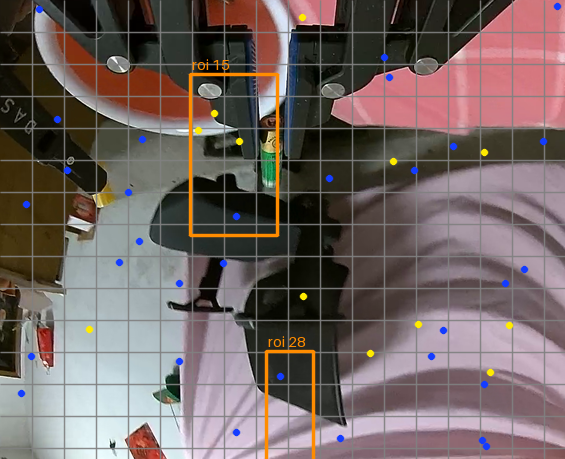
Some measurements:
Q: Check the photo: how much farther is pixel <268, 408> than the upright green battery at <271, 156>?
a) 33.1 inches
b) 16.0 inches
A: a)
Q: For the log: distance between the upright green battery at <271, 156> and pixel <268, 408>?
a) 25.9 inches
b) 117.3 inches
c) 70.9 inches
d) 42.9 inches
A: d)
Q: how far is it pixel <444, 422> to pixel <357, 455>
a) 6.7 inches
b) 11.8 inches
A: b)
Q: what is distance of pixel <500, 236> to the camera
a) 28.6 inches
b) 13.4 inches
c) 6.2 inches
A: a)
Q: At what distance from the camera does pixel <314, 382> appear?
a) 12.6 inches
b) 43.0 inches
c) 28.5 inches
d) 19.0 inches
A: c)
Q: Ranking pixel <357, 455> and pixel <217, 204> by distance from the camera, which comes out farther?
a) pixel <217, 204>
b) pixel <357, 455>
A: b)
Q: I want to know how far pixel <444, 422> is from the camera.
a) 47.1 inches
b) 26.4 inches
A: b)
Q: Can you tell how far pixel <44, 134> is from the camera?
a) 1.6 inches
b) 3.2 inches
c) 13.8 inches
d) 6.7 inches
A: b)
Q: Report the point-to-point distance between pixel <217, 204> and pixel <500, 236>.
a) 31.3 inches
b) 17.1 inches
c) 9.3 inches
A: a)
